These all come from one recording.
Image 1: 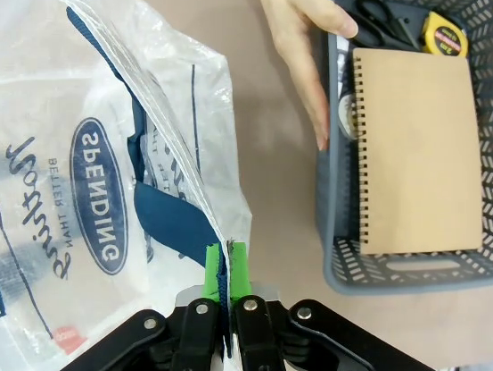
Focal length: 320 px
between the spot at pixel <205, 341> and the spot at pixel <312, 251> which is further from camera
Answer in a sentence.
From the camera's viewpoint, the farther of the spot at pixel <205, 341> and the spot at pixel <312, 251> is the spot at pixel <312, 251>.
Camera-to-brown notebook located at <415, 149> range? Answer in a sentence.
The brown notebook located at <415, 149> is at a depth of 0.292 m.
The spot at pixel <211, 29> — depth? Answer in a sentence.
The camera sees the spot at pixel <211, 29> at a depth of 0.341 m.
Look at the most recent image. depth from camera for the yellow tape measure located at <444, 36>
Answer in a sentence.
The depth at the yellow tape measure located at <444, 36> is 0.287 m.
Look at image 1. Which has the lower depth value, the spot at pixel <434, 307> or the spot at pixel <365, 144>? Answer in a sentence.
Out of the spot at pixel <434, 307> and the spot at pixel <365, 144>, closest to the camera is the spot at pixel <365, 144>.
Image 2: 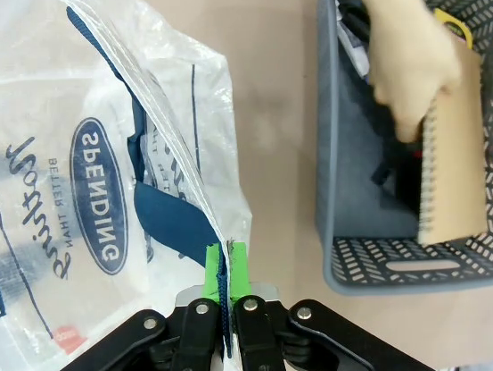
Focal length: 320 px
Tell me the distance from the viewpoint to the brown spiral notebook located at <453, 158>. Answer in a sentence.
The range from the camera to the brown spiral notebook located at <453, 158> is 0.251 m.
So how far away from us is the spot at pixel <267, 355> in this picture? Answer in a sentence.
From where the picture was taken, the spot at pixel <267, 355> is about 0.077 m away.
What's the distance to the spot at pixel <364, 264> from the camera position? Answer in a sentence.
The spot at pixel <364, 264> sits 0.282 m from the camera.
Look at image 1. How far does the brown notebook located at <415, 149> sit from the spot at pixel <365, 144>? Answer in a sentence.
The vector from the spot at pixel <365, 144> to the brown notebook located at <415, 149> has a length of 0.053 m.
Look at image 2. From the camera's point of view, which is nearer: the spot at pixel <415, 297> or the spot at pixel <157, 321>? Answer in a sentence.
Comparing the spot at pixel <415, 297> with the spot at pixel <157, 321>, the nearer to the camera is the spot at pixel <157, 321>.
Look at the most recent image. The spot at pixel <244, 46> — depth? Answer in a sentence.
The distance from the camera to the spot at pixel <244, 46> is 0.341 m.
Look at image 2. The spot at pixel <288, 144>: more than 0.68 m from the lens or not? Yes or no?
No.
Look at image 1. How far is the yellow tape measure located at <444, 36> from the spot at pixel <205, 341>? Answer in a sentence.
The vector from the yellow tape measure located at <444, 36> to the spot at pixel <205, 341> has a length of 0.374 m.
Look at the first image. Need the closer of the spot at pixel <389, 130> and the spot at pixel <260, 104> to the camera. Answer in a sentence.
Of the spot at pixel <389, 130> and the spot at pixel <260, 104>, nearest the camera position is the spot at pixel <389, 130>.
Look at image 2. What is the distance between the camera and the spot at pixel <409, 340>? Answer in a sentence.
In camera coordinates, the spot at pixel <409, 340> has a depth of 0.377 m.
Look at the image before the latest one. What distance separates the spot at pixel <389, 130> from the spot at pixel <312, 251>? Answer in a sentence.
distance from the spot at pixel <389, 130> to the spot at pixel <312, 251> is roughly 0.163 m
